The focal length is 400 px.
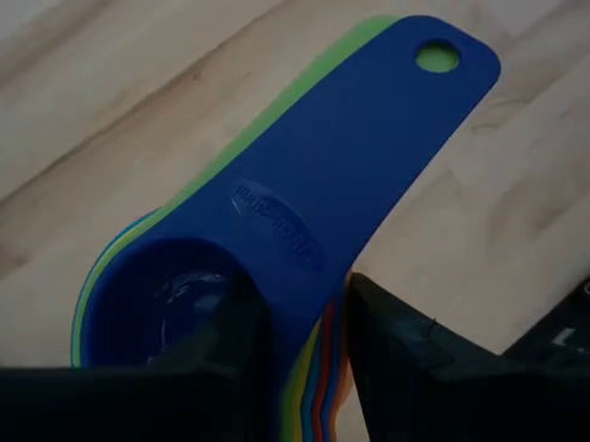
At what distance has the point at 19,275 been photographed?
274 millimetres

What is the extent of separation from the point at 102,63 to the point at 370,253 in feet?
0.818

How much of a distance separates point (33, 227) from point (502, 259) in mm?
369

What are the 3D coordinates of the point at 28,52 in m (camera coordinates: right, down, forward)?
(-0.192, -0.122, 0.276)

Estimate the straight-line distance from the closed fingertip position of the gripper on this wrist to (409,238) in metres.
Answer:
0.234

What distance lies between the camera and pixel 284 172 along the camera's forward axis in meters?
0.092

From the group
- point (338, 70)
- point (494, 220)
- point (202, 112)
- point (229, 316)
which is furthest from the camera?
point (494, 220)

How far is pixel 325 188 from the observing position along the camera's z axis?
91 mm

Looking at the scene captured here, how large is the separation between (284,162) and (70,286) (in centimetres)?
25.5

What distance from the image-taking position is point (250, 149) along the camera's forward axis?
0.307 ft

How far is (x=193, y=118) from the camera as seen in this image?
0.297 m

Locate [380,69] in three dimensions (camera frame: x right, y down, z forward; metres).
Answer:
(0.020, -0.036, 0.096)

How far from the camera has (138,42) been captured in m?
0.290

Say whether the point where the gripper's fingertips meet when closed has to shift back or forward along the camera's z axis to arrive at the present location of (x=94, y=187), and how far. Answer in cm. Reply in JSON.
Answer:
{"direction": "forward", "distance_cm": 17.4}

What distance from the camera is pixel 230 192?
0.302 feet

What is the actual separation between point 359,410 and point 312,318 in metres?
0.271

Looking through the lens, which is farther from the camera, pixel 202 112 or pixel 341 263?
pixel 202 112

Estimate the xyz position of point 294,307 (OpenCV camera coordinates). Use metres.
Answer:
(0.000, 0.019, 0.087)

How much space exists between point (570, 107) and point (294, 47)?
244 millimetres

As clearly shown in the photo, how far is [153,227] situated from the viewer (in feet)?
0.312

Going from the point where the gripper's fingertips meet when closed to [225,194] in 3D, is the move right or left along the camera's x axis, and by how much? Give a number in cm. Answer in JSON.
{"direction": "left", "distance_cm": 2.1}

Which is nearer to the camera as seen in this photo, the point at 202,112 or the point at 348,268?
the point at 348,268

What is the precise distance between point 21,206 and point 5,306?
0.238 ft

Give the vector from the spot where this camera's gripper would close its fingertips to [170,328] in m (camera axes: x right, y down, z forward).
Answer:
(-0.040, 0.011, 0.003)

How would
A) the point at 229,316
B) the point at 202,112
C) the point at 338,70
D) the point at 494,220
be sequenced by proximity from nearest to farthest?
the point at 229,316 < the point at 338,70 < the point at 202,112 < the point at 494,220

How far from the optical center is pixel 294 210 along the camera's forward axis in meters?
0.090

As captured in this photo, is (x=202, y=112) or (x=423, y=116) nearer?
(x=423, y=116)
